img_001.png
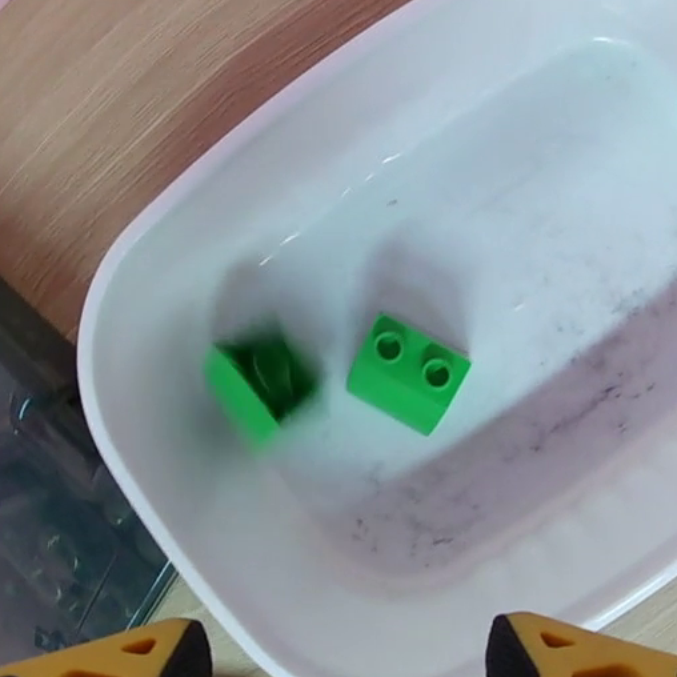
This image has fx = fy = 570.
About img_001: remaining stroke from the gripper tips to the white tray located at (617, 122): 13 centimeters
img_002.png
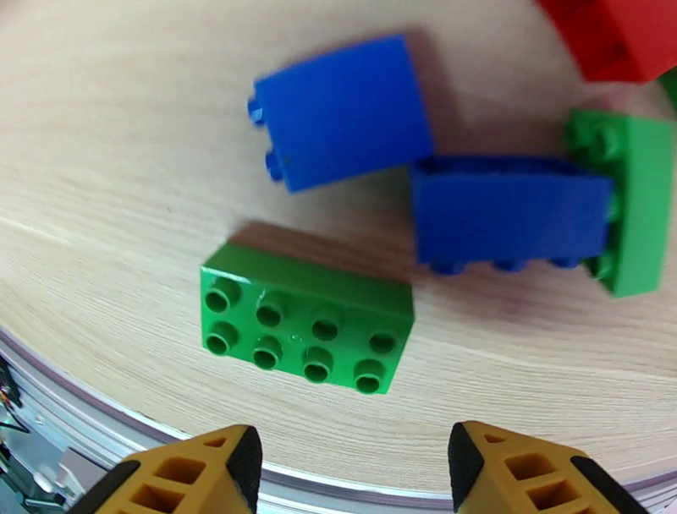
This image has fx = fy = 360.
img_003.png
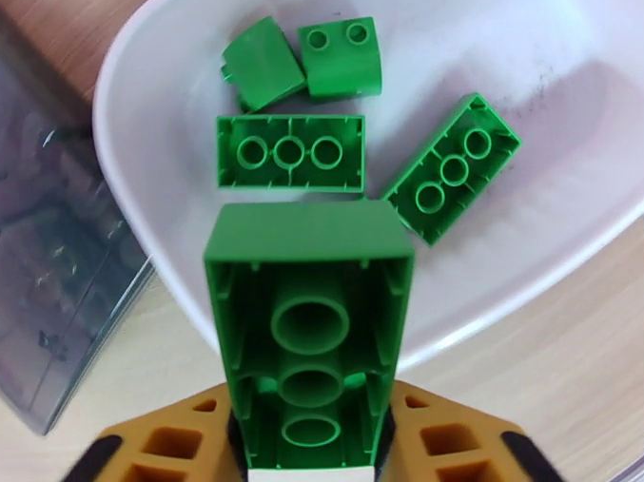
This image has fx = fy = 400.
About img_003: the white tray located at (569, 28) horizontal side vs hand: right
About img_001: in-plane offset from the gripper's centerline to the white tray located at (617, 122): 10 centimeters to the right, 9 centimeters up
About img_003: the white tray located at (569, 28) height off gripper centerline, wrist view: 10 centimeters up
